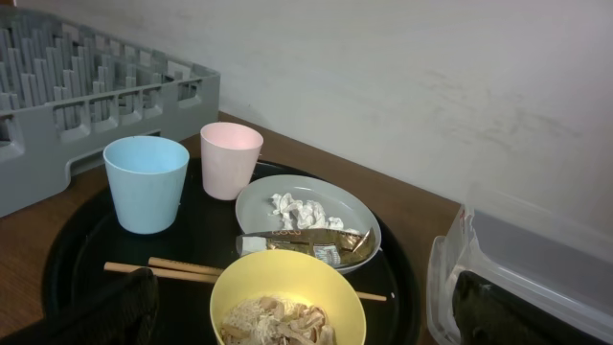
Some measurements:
How far in the gripper's pointing direction does the grey plate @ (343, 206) lie beyond the fingertips? Roughly is fine. 32 centimeters
How far does the TCP still need to travel forward to reach the level of the round black tray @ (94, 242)? Roughly is fine. 17 centimeters
Is the target, the round black tray, left or right of where the fingers are? left
Is the TCP nearer the yellow bowl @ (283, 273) or the thin wooden chopstick @ (160, 263)? the yellow bowl
